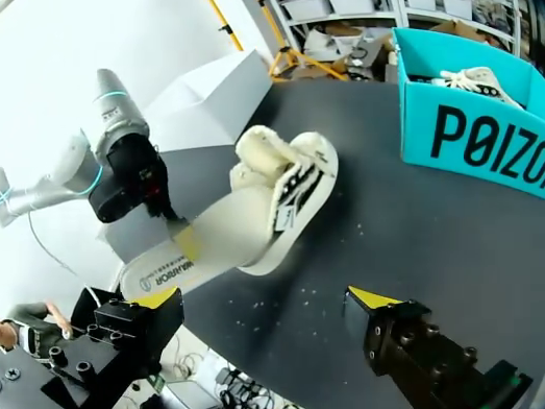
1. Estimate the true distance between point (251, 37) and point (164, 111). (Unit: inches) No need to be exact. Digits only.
73
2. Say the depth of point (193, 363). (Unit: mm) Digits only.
954
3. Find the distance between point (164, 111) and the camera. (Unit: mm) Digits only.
698
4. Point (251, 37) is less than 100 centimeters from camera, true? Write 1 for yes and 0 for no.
0
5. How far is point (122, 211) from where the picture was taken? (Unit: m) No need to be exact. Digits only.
0.23
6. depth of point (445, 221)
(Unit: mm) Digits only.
249
